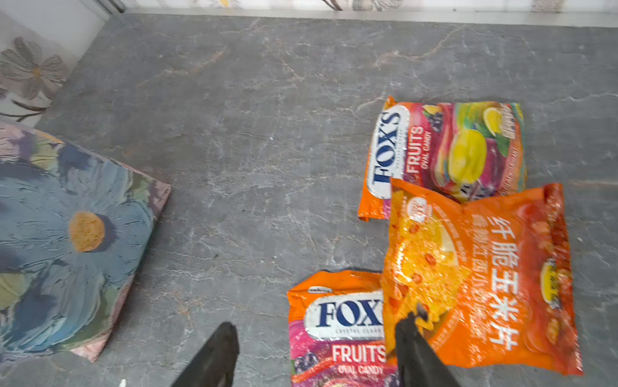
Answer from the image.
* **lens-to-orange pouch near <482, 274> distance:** 21.4 centimetres
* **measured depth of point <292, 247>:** 31.9 centimetres
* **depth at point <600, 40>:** 28.7 centimetres
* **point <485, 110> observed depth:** 27.2 centimetres
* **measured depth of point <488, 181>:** 25.1 centimetres
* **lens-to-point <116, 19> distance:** 60.6 centimetres
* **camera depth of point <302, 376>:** 25.2 centimetres
